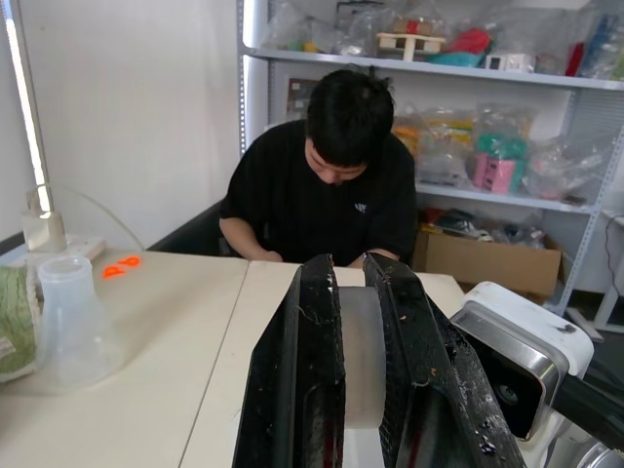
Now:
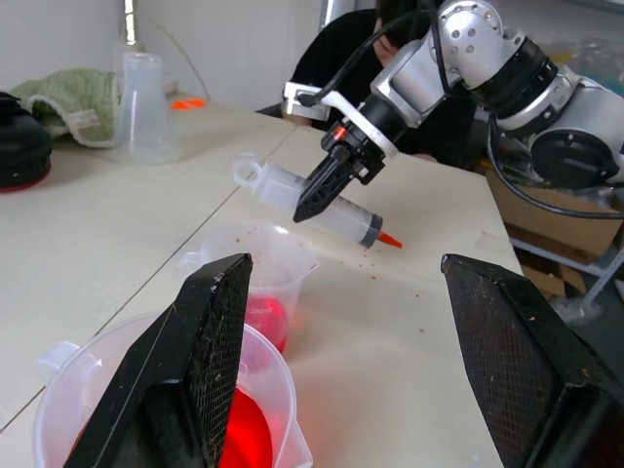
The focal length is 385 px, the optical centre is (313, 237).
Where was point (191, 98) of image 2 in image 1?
[123, 257]
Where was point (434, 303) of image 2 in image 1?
out of view
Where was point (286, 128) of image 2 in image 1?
[238, 268]
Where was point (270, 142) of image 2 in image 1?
[226, 296]
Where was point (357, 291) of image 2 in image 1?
out of view
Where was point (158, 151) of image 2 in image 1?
[99, 362]
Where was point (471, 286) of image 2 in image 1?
on the gripper
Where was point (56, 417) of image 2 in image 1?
out of view
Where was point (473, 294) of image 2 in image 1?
on the gripper
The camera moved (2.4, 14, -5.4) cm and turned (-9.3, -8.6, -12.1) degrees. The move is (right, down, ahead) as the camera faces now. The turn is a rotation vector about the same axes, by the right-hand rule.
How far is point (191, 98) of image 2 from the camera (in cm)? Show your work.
Same point in image 1: (123, 257)
Lens distortion: small
Corrected for the turn = (123, 257) rotated by (9.3, 8.6, 12.1) degrees = (195, 163)
Shift in y = 163 - 98 = 65 px
Pixels from centre = 163 - 237 = -74 px
Depth = (focal length * move down - pixels from centre * move ahead) / shift = (385 * 14 - (-74) * (-5.4)) / 65 = (5390 - 399.6) / 65 = 4990.4 / 65 = 76.8 cm
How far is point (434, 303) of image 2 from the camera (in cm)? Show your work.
Same point in image 1: out of view, so can't triangulate
Depth ≈ 39.3 cm
